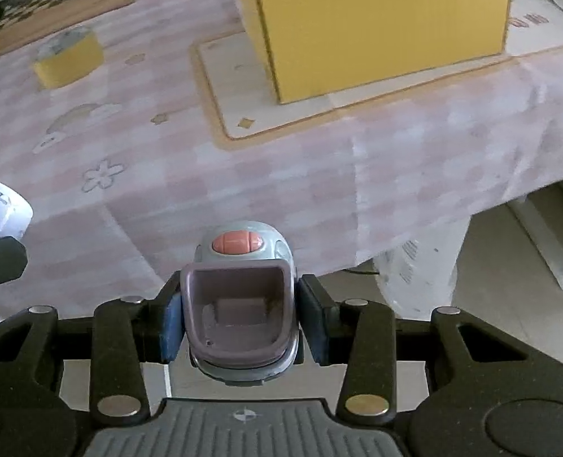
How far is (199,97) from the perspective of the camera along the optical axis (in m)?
0.380

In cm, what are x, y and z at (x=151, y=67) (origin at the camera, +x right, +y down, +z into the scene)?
(-14.5, -18.0, 43.4)

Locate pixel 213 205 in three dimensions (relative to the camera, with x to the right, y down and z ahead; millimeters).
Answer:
(-55, -19, 340)

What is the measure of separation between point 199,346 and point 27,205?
11.6 cm

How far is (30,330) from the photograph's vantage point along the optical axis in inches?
2.97

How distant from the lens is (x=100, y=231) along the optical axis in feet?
1.097

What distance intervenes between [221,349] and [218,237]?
0.038 m

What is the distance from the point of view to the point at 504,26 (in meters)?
0.337

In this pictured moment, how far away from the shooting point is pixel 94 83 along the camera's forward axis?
435 mm

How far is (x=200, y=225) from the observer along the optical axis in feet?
1.164

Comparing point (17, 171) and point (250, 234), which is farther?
point (17, 171)

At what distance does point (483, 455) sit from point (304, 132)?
0.991 ft

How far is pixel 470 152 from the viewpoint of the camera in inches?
14.73

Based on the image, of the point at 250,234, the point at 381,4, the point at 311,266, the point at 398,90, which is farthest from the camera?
the point at 311,266

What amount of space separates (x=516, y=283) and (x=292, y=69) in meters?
0.975

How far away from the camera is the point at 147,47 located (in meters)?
0.471

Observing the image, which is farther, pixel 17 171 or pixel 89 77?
pixel 89 77

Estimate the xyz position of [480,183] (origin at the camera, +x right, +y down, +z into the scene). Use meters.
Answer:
(0.217, -0.044, 0.420)

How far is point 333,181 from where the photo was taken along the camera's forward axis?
0.353m

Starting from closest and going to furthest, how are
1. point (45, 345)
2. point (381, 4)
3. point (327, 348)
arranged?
point (45, 345), point (327, 348), point (381, 4)

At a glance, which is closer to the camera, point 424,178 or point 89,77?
point 424,178

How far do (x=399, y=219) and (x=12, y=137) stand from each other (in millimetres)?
430

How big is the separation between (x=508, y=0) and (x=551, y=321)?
91.4cm
